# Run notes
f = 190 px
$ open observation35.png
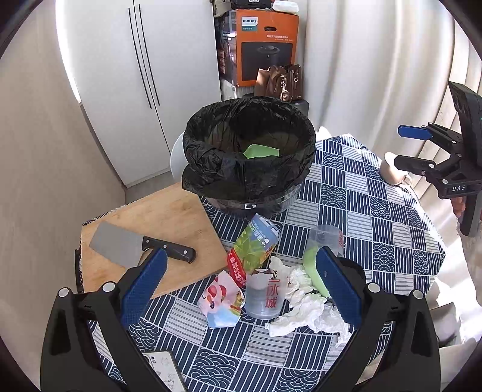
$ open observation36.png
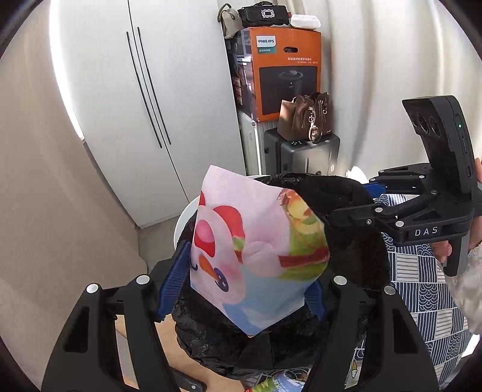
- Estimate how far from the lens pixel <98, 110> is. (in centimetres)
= 75.2
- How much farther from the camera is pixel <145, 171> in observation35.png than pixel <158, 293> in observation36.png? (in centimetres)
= 137.6
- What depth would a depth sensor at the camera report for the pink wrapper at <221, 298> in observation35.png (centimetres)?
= 25.2
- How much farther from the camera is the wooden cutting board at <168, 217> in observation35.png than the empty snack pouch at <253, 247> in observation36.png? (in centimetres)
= 31.6
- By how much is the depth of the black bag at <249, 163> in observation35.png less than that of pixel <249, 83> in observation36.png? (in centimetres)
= 58.8
